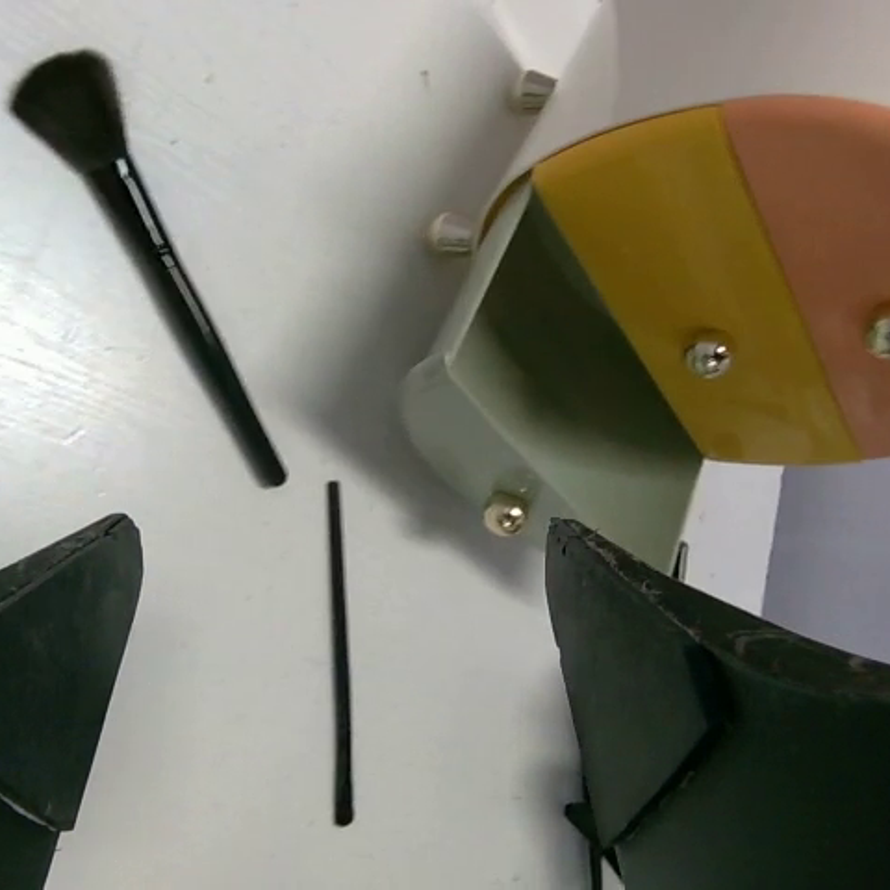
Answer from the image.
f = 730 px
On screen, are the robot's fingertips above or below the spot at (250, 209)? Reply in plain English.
The robot's fingertips appear below the spot at (250, 209) in the picture.
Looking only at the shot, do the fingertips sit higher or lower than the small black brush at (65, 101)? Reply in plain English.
In the shot, the fingertips appear lower than the small black brush at (65, 101).
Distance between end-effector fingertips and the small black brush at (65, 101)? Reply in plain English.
Distance from the fingertips to the small black brush at (65, 101): 21.4 cm.
